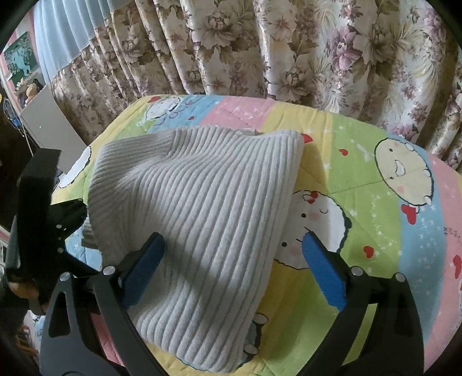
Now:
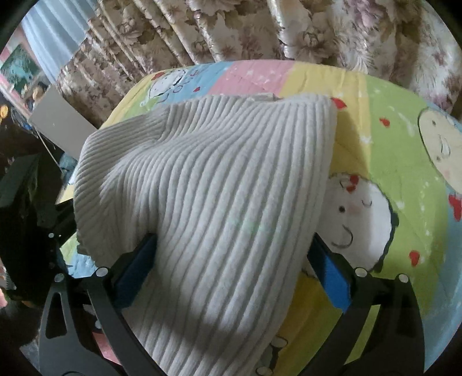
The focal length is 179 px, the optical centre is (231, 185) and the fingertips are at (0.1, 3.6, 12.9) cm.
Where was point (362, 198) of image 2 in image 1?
[320, 208]
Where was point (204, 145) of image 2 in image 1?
[205, 165]
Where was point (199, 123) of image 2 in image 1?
[198, 147]
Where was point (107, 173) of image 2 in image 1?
[122, 177]
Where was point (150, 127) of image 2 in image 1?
[159, 145]
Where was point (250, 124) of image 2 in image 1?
[239, 152]
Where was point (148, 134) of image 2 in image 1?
[157, 150]
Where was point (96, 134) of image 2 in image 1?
[111, 143]
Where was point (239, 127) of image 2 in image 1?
[231, 153]
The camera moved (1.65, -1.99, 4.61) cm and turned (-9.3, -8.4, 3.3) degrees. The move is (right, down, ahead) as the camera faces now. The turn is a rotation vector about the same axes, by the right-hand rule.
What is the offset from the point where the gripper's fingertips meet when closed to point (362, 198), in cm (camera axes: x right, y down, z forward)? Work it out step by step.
Match in image 1: (320, 208)
Lens distortion: significant, but it mostly cancels in the depth
Corrected for the turn = (320, 208) rotated by (9.3, 8.4, -3.3) degrees = (355, 173)
Disparity in y = 173 - 198 = -25 px
Pixels from centre = 173 - 185 = -12 px
Depth = (focal length × move down - pixels from centre × move ahead) / disparity = (179 × (-1.99) - (-12) × 4.61) / (-25) = (-356.21 - (-55.32)) / (-25) = -300.89 / (-25) = 12.0 cm
Right of the camera ≈ 11.1 cm
Down from the camera ≈ 1.1 cm
From the fingertips = (right, down, depth) - fingertips = (11.1, 1.1, 12.0) - (0.1, 3.6, 12.9) = (11.0, -2.5, -0.9) cm
Between the fingers? no
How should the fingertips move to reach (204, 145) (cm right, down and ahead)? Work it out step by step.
Match in image 1: (205, 165)
Lens distortion: small
Corrected for the turn = (205, 165) rotated by (9.3, 8.4, -3.3) degrees = (229, 136)
Disparity in x = 229 - 204 = 25 px
Pixels from centre = 229 - 231 = -2 px
Depth = (focal length × move right - pixels from centre × move ahead) / disparity = (179 × 1.65 - (-2) × 4.61) / 25 = (295.35 - (-9.22)) / 25 = 304.57 / 25 = 12.2 cm
Right of the camera = (x - centre x) × depth / focal length = (204 - 231) × 12.2 / 179 = -1.8 cm
Down from the camera = (y - centre y) × depth / focal length = (145 - 185) × 12.2 / 179 = -2.7 cm
From the fingertips = (right, down, depth) - fingertips = (-1.8, -2.7, 12.2) - (0.1, 3.6, 12.9) = (-1.9, -6.3, -0.7) cm
Between the fingers? no
